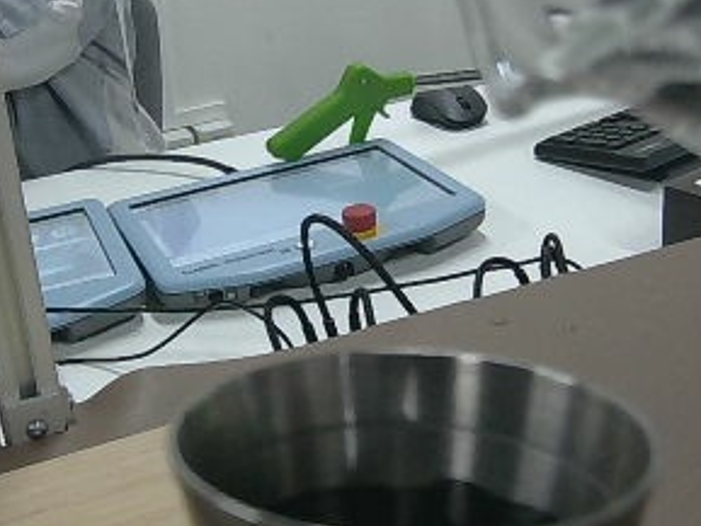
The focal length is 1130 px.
Distance from camera: which is greater, the point at (139, 415) or the point at (471, 178)? point at (471, 178)
Which is farther out, the point at (253, 23) or the point at (166, 406)? point at (253, 23)
How much farther into the scene does the point at (260, 3) lie than the point at (534, 156)? Use centimeters. Number only. 142.5
What distance separates the point at (643, 486) from the camera? Use centimeters. Number only. 20.5
Estimate, in the real 3D scene, the distance from the point at (643, 486) to the point at (166, 406). Use centimeters. Number only. 39.0
